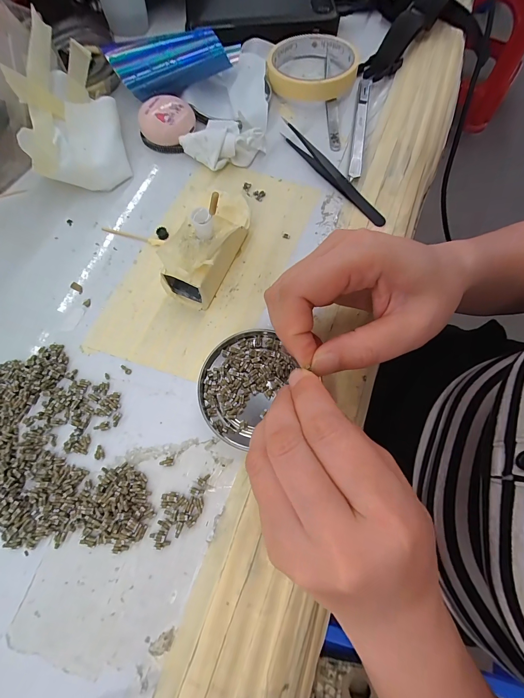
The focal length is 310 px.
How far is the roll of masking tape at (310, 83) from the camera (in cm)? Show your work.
Opposite edges: (266, 65), (358, 65)
Physical span across the line of sight ≈ 9.0 cm
Span in pixels = 358 - 266 = 92 px
Distance from the camera = focal length · physical span / span in pixels = 310 · 9.0 / 92 = 30.3 cm
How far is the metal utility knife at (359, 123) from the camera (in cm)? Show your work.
Opposite edges: (366, 78), (353, 179)
Physical span across the line of sight ≈ 9.5 cm
Span in pixels = √((366 - 353)² + (179 - 78)²) = 102 px
Distance from the camera = focal length · physical span / span in pixels = 310 · 9.5 / 102 = 28.9 cm
